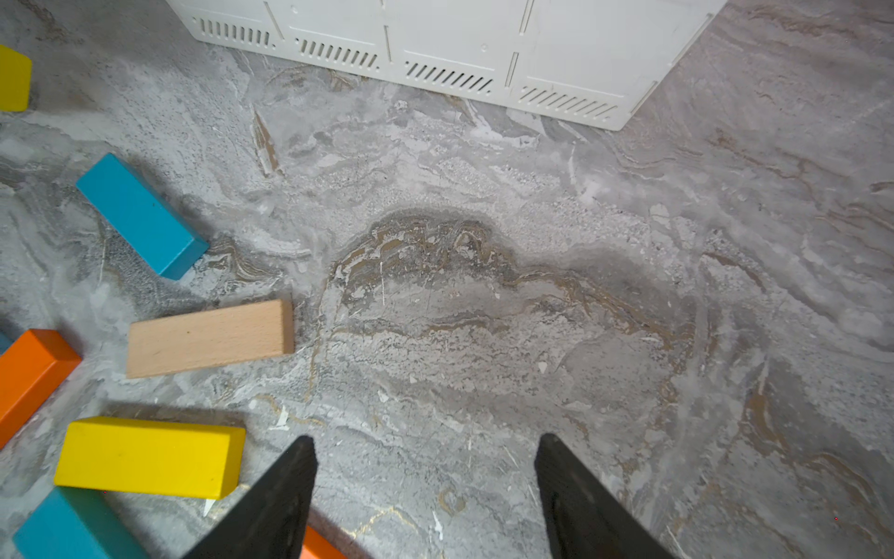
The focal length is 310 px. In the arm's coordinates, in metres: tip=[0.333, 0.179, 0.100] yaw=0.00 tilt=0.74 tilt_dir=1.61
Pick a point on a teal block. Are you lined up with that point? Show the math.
Teal block: pixel (138, 212)
Going straight down, the gripper lands at: (436, 415)
Offset right in the image ≈ -0.191 m
Offset up in the image ≈ 0.113 m
Image right, in the arm's axes = (cos(yaw), sin(yaw)) = (cos(0.00), sin(0.00)) = (1.000, 0.000)
Image up, in the arm's axes = (-sin(yaw), cos(yaw)) = (0.000, 1.000)
Move = offset right × image right + offset up × image up = -0.191 × (1.000, 0.000) + 0.113 × (0.000, 1.000) = (-0.191, 0.113) m
Target = tip + move = (0.333, 0.179) + (-0.191, 0.113) = (0.142, 0.292) m
Length of the move = √((-0.191)² + 0.113²) = 0.222 m
Lined up (within 0.02 m)? 0.222 ≥ 0.02, so no
